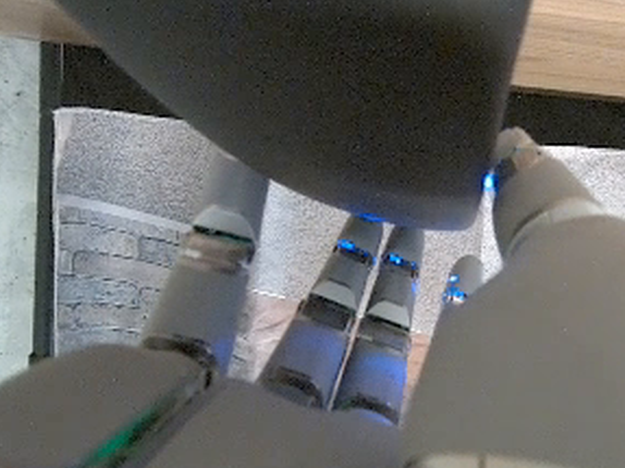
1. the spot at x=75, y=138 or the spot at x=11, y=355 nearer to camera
The spot at x=75, y=138.
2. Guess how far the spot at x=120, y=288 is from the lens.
~57.4 cm.
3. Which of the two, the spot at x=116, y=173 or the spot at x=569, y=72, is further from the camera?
The spot at x=116, y=173.
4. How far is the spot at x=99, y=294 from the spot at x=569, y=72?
~51.8 cm.
